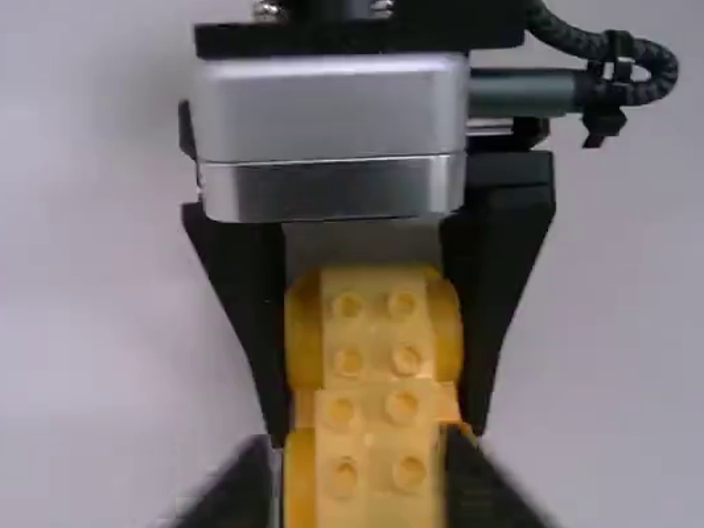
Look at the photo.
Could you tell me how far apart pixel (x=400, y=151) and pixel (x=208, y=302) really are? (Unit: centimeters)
12.4

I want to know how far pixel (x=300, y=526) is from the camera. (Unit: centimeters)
13.2

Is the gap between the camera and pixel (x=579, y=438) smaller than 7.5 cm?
No.

